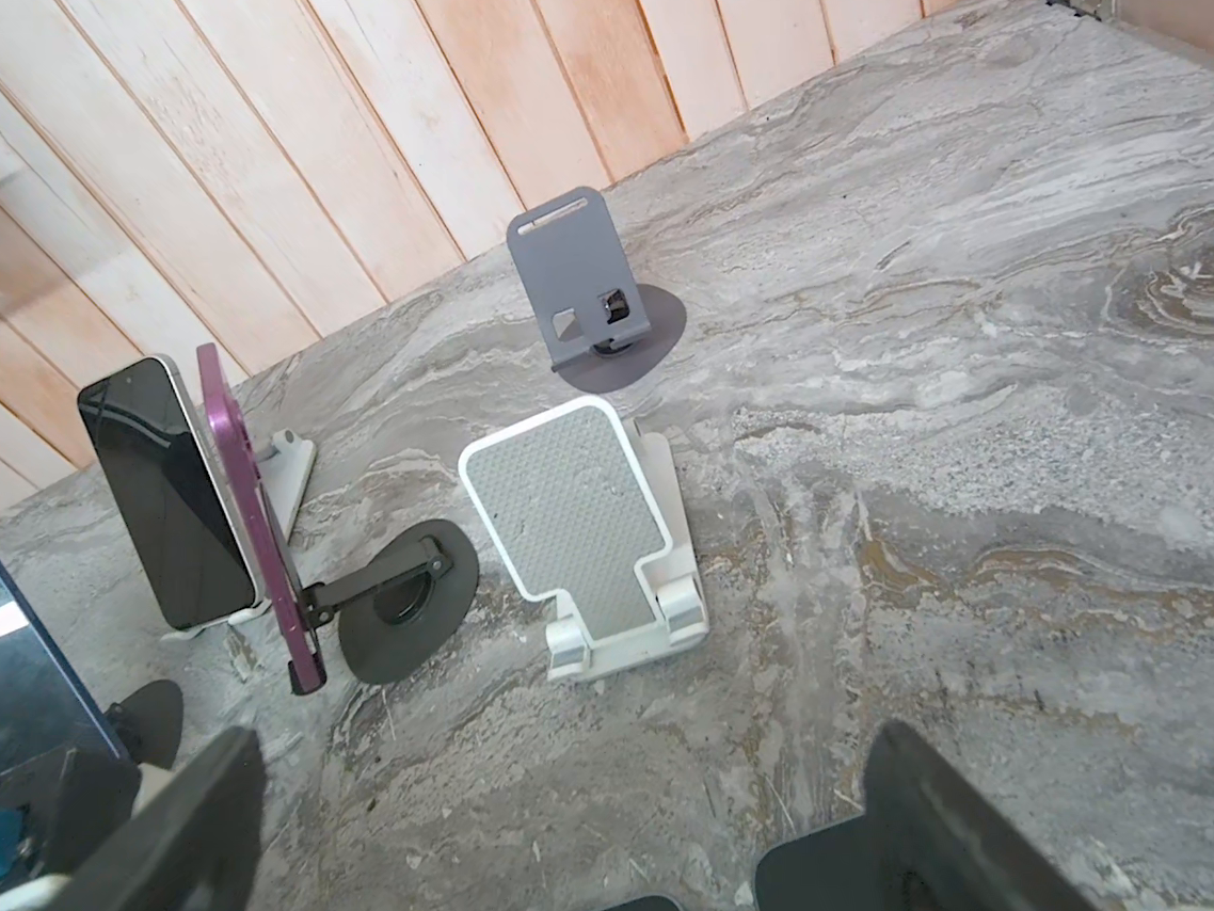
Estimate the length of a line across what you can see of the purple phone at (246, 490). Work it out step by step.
Real size ≈ 15.3 cm
Edges: (199, 348), (313, 690)
Apparent size = √((313 − 199)² + (690 − 348)²) = 360 px
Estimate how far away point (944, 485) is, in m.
0.283
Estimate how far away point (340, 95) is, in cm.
52.5
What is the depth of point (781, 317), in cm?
38.8
